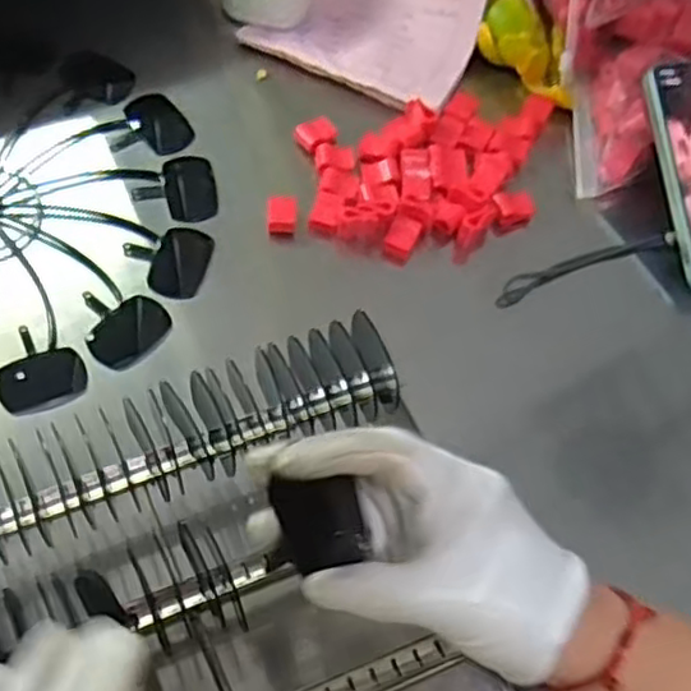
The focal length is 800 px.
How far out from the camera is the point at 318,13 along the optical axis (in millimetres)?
723

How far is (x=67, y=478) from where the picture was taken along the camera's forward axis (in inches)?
19.67

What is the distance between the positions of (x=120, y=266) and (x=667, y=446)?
0.90 meters

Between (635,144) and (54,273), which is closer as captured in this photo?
(54,273)

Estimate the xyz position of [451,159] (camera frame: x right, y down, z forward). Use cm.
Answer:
(7.2, -12.8, 63.8)

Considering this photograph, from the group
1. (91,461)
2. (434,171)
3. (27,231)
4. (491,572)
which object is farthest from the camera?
(434,171)

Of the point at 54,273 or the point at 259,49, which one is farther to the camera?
the point at 259,49

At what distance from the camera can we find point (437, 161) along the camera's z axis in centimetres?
63.5

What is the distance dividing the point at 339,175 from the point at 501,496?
0.34 m

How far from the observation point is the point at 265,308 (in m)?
0.57

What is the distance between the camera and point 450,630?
30.4cm

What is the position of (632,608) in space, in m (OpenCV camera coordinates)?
(0.116, 0.109, 0.327)

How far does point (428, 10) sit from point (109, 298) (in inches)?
14.01

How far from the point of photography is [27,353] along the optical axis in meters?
0.52

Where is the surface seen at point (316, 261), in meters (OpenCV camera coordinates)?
(-0.025, -0.056, 0.603)

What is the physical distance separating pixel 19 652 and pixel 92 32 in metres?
0.52

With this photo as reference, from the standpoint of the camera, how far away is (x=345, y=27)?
2.304ft

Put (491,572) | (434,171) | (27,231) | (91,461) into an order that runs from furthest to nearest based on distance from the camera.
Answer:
(434,171) → (27,231) → (91,461) → (491,572)

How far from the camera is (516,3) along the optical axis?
0.68 meters

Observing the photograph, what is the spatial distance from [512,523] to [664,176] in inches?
14.52

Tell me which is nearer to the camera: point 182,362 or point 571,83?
point 182,362

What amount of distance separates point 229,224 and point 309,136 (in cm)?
9.5

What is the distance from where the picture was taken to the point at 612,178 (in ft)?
2.10
